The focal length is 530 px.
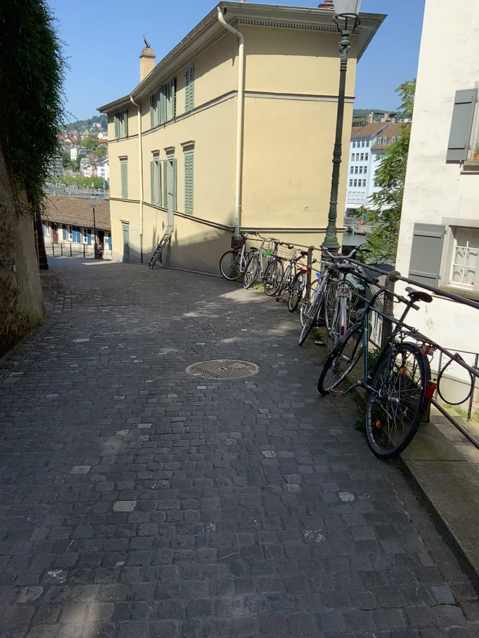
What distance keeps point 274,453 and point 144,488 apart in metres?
0.82

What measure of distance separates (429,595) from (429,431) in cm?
149

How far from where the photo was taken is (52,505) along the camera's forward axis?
2654 millimetres

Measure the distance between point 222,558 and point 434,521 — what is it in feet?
3.31

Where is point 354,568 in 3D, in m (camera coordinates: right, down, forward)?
(0.46, 1.02, 2.16)

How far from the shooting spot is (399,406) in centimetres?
311

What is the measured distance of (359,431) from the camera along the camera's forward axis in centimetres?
354

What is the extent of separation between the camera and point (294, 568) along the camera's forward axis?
7.12ft

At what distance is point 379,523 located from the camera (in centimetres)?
247

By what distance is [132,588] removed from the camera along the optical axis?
2066 mm

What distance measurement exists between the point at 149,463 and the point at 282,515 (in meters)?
0.91

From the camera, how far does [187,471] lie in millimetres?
3006

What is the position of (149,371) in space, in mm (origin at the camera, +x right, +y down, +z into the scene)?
(-840, 502, 4930)

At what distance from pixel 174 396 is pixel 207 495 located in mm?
1581

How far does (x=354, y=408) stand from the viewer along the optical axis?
3.97 m

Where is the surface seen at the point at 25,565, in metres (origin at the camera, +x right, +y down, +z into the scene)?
(-0.89, 1.03, 2.21)

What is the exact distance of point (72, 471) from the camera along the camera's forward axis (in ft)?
9.88
